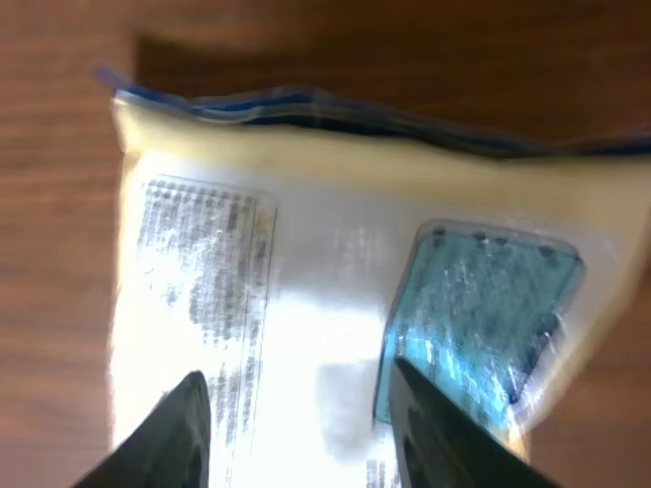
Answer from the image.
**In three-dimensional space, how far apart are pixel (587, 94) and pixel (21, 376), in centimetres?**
19.7

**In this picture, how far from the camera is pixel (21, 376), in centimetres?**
14.1

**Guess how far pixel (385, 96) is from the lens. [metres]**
0.125

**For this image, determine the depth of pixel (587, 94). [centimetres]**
12.6

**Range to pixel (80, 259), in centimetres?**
13.4

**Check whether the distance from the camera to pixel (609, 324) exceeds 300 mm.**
No.

